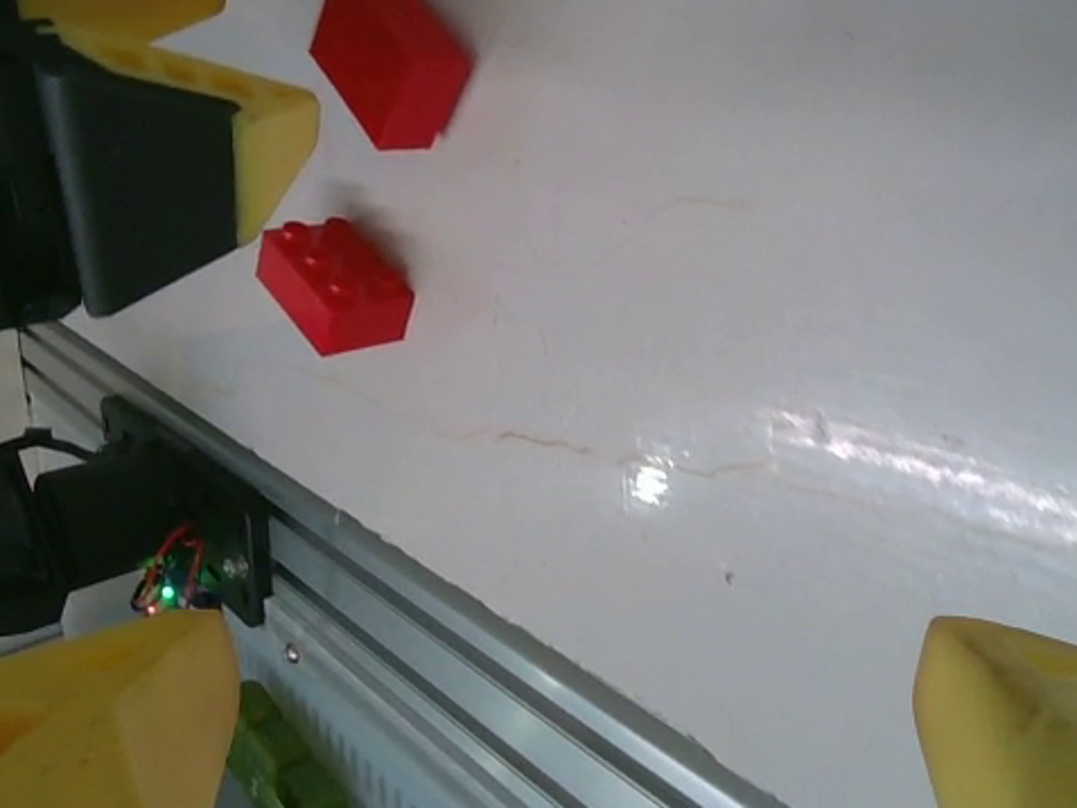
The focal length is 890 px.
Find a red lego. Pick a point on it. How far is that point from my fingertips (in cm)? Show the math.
Where the fingertips would meet: at (577, 655), depth ≈ 9.4 cm
Red lego: at (391, 57), depth ≈ 24.5 cm
Ahead = object depth - fingertip depth = 24.5 - 9.4 = 15.1 cm
Right of the fingertips ≈ -4.9 cm
Down from the fingertips ≈ -11.1 cm
Straight-line distance = √(ahead² + right² + down²) = √(15.1² + (-4.9)² + (-11.1)²) = 19.4 cm
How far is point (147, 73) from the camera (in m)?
0.182
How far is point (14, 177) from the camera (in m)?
0.174
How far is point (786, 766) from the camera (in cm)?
21.6
